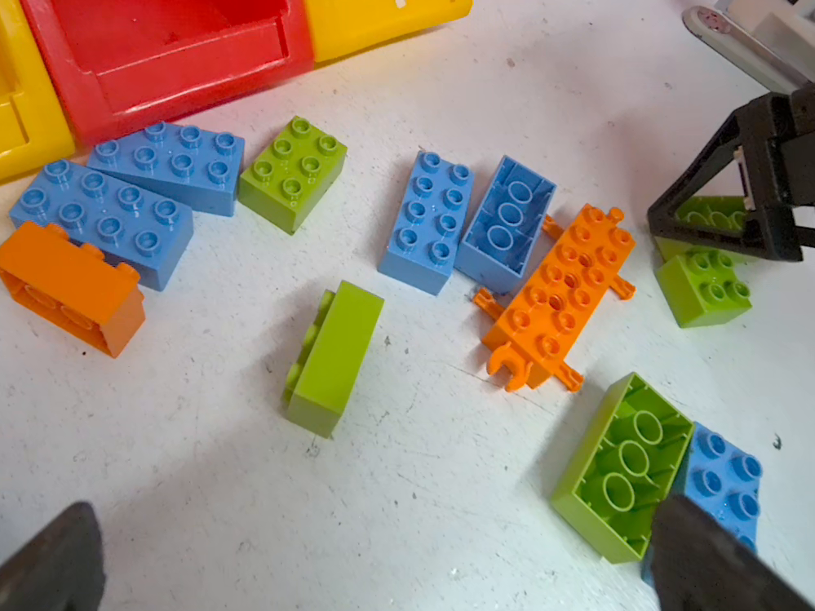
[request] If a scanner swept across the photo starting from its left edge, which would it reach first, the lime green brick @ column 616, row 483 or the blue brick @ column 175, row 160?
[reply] The blue brick.
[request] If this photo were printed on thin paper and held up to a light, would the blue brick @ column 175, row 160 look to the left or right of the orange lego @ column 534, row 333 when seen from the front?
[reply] Left.
